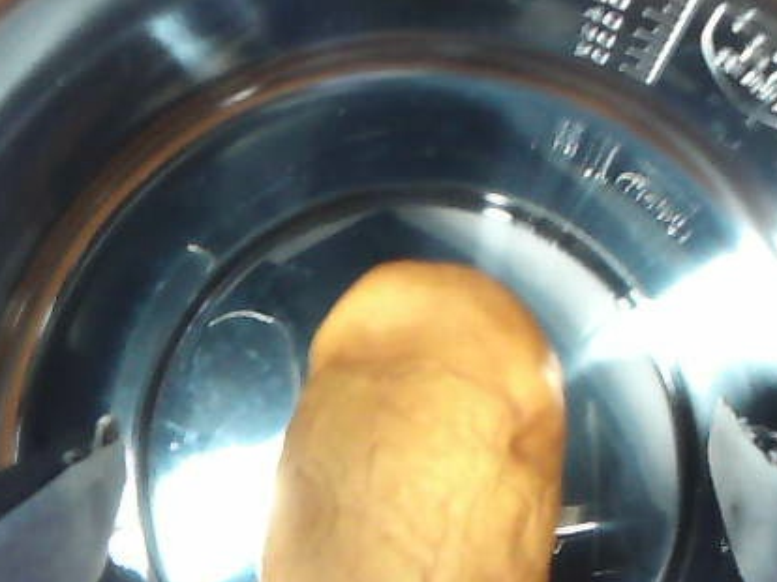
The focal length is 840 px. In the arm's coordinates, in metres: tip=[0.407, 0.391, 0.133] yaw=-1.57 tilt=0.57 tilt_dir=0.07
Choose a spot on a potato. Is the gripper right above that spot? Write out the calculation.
Potato: at (408, 545)
Going straight down, the gripper lands at: (425, 442)
Offset right in the image ≈ -0.001 m
Offset up in the image ≈ -0.012 m
Image right, in the arm's axes = (cos(yaw), sin(yaw)) = (cos(-1.57), sin(-1.57)) = (0.001, -1.000)
Image up, in the arm's axes = (-sin(yaw), cos(yaw)) = (1.000, 0.001)
Move = offset right × image right + offset up × image up = -0.001 × (0.001, -1.000) + (-0.012) × (1.000, 0.001) = (-0.012, 0.001) m
Target = tip + move = (0.407, 0.391) + (-0.012, 0.001) = (0.395, 0.392) m
Distance to move = √((-0.012)² + 0.001²) = 0.012 m
Lined up (within 0.02 m)? 0.012 < 0.02, so yes
